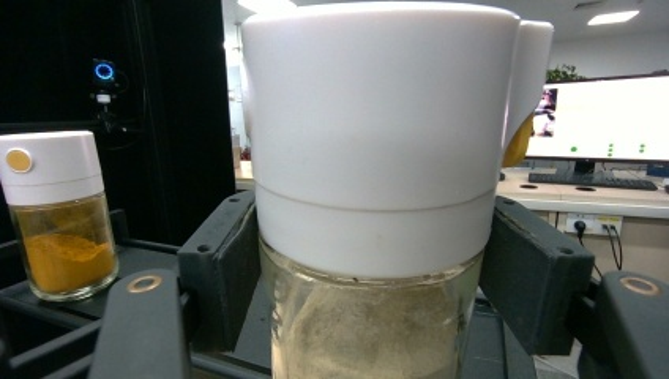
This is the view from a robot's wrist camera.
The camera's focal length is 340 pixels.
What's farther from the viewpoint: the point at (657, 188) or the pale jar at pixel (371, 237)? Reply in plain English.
Of the point at (657, 188) and the pale jar at pixel (371, 237), the one with the larger depth is the point at (657, 188).
